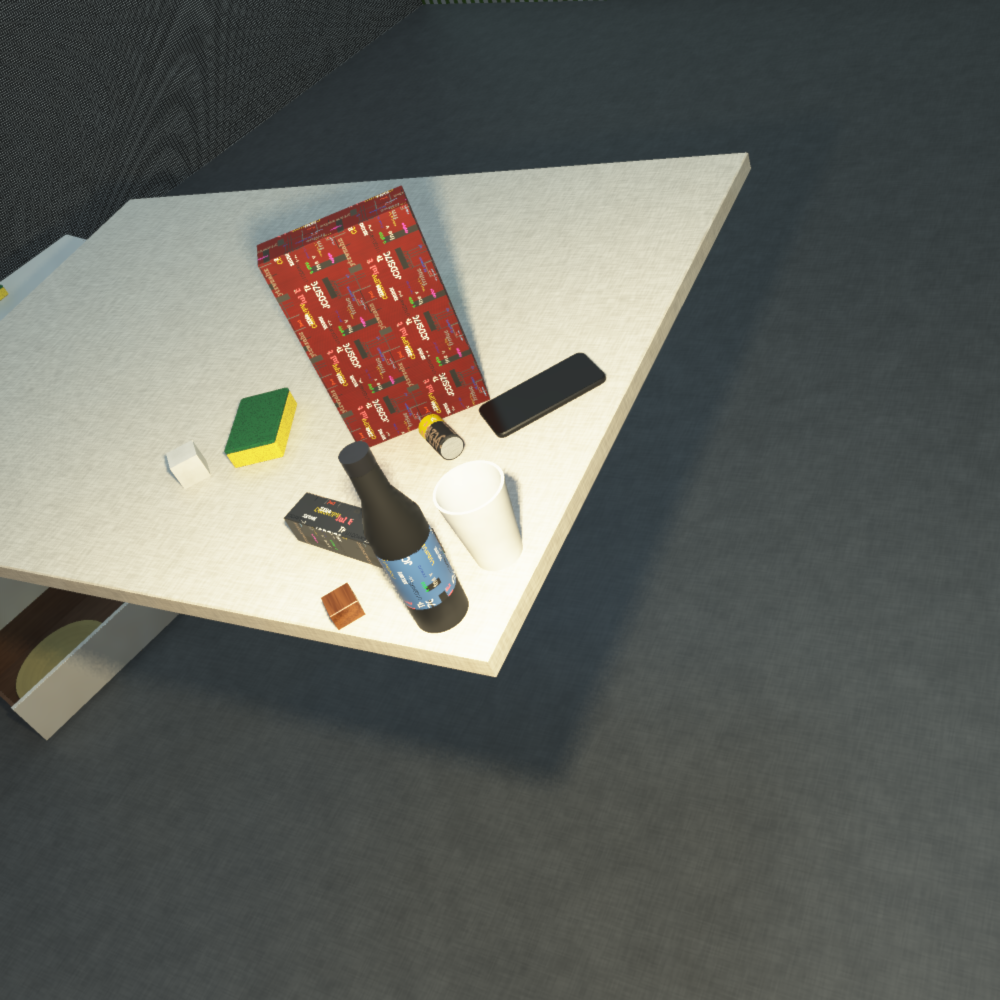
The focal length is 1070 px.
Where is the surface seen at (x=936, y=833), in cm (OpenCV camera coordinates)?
(67.8, 51.8, 166.0)

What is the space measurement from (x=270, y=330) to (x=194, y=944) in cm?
112.7

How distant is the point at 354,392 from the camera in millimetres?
1304

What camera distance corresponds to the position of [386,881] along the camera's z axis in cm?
190.8

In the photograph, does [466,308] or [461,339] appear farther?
[466,308]

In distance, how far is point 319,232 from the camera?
1184mm

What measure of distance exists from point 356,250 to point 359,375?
6.45 inches

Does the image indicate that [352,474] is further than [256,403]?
No

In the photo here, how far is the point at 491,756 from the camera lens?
202.5 cm

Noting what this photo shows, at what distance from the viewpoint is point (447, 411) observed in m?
1.35

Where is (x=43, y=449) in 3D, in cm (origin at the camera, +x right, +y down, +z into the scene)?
(-69.4, -7.7, 162.5)

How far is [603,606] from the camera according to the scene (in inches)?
86.46

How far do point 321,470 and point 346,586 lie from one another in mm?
250

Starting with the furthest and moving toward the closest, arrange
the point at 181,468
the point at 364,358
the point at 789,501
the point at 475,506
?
1. the point at 789,501
2. the point at 181,468
3. the point at 364,358
4. the point at 475,506

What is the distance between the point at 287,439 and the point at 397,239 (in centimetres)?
36.1

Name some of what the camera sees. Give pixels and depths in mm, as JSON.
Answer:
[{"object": "cup", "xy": [484, 523], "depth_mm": 1075}, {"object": "phone", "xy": [541, 394], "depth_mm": 1312}]

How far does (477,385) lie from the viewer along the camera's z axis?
133.3cm

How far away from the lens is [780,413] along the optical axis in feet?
7.97
